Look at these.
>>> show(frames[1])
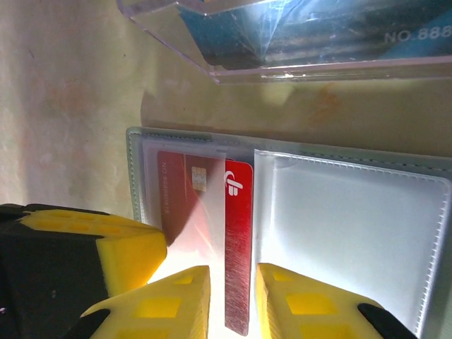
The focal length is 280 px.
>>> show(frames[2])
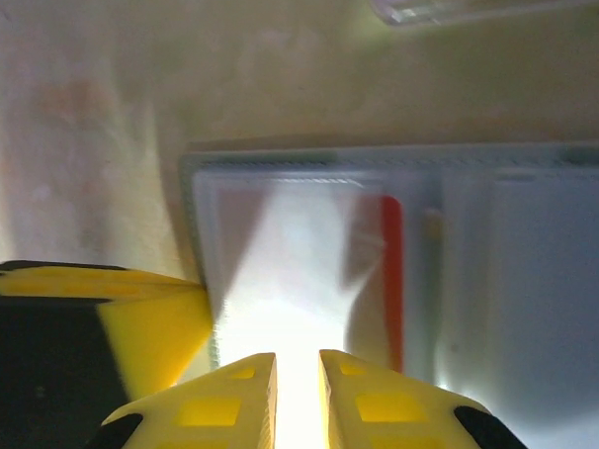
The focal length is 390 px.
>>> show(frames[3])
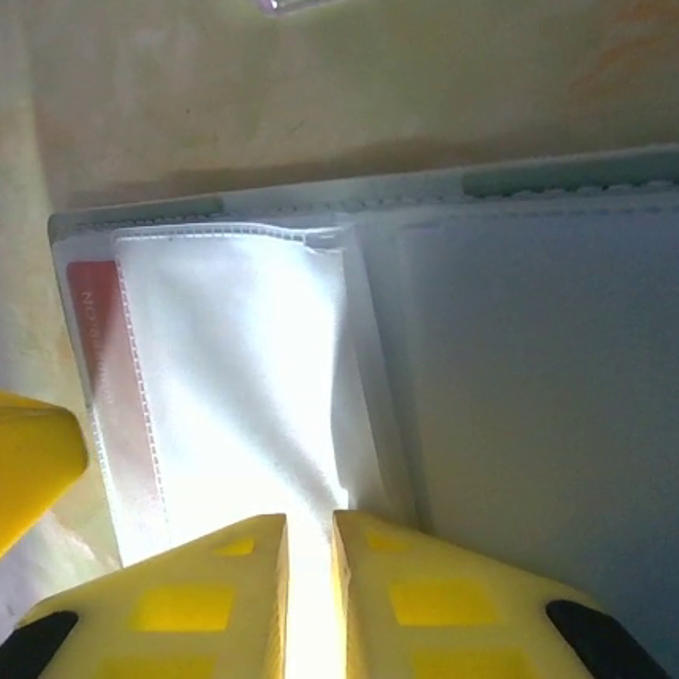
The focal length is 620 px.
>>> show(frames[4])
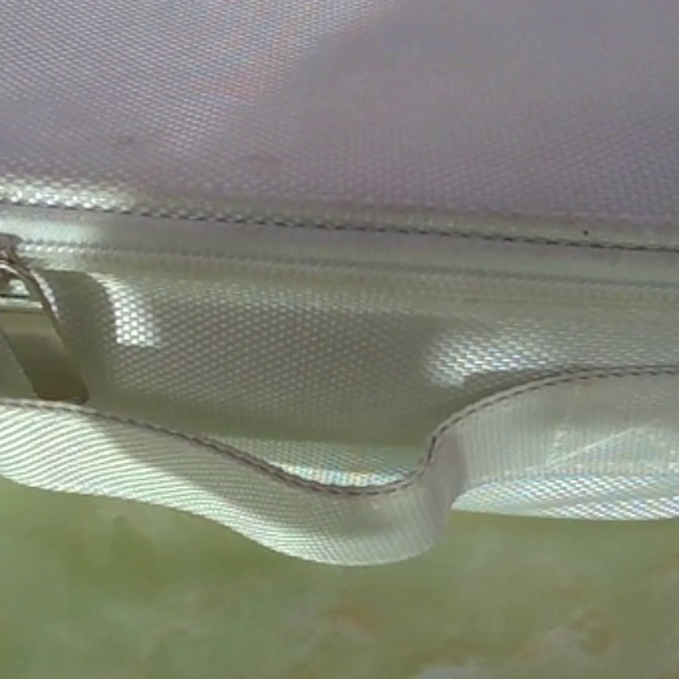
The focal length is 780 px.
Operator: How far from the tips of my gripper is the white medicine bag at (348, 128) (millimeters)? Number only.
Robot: 68
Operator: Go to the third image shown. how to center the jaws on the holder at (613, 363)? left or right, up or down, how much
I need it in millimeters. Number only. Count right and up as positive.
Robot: 30, 40
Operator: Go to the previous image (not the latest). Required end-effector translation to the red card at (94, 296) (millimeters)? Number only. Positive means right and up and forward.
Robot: -46, 18, 50
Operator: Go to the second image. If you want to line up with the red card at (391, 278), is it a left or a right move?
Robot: right
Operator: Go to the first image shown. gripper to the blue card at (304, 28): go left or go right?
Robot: right
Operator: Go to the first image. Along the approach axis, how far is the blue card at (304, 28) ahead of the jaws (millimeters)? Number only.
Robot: 16
